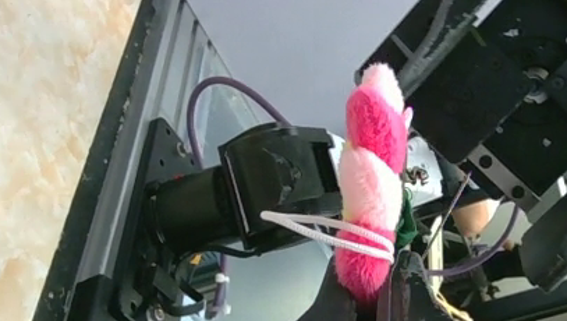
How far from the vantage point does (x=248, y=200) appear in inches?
16.86

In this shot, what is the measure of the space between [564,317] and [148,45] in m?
3.939

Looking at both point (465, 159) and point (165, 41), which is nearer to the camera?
point (465, 159)

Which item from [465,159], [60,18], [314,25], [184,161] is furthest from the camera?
[314,25]

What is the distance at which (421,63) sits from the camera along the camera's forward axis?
204mm

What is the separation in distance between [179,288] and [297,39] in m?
0.382

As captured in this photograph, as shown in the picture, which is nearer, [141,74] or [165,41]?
[141,74]

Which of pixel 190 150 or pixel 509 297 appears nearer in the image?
pixel 190 150

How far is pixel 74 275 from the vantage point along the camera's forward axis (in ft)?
1.374

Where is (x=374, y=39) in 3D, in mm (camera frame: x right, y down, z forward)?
(114, -149, 747)

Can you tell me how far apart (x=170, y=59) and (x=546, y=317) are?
3.885 metres

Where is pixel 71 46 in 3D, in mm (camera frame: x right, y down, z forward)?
(-153, -83, 476)

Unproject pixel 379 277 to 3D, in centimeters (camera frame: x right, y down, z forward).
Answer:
(1.9, 2.3, 11.6)

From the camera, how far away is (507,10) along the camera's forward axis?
0.835 feet

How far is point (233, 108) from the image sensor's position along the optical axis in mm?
744

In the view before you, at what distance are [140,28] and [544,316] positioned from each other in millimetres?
3906

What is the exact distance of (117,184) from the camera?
470 millimetres

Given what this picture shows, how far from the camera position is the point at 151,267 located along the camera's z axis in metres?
0.453

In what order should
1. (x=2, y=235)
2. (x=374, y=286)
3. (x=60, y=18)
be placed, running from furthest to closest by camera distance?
(x=60, y=18) > (x=2, y=235) > (x=374, y=286)

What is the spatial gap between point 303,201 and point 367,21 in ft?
1.223

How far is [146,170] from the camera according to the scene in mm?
497

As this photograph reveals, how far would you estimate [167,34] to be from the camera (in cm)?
64.9

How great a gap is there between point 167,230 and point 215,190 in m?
0.048
